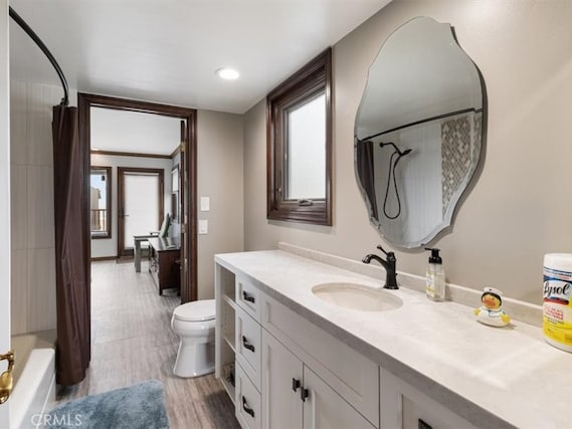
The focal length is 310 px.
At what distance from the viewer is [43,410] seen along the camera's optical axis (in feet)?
5.79

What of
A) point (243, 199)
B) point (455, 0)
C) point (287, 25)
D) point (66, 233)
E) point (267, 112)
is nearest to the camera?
point (455, 0)

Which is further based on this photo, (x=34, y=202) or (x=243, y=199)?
(x=243, y=199)

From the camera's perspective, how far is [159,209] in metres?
6.97

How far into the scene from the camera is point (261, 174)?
8.94 ft

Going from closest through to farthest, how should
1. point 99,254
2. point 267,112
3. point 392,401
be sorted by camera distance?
point 392,401
point 267,112
point 99,254

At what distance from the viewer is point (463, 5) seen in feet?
3.78

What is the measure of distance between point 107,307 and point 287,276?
3218 millimetres

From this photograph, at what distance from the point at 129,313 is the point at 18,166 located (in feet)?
6.64

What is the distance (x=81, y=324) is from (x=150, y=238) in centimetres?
352

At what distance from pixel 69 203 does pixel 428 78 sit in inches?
90.5

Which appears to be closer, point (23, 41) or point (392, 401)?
point (392, 401)

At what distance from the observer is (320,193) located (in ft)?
6.77

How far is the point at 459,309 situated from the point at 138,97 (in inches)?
107

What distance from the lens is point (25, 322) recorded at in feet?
7.55

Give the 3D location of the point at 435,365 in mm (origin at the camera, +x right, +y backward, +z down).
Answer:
(334, -707, 337)

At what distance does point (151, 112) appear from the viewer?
2765 mm

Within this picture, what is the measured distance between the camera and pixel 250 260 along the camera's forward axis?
2.00 meters

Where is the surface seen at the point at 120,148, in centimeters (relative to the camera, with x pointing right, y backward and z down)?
(-316, -593, -126)

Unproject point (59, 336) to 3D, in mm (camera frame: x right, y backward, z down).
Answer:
(-1543, -2117, 829)

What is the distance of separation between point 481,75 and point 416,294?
0.83m

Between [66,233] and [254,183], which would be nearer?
[66,233]

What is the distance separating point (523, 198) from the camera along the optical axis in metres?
0.98
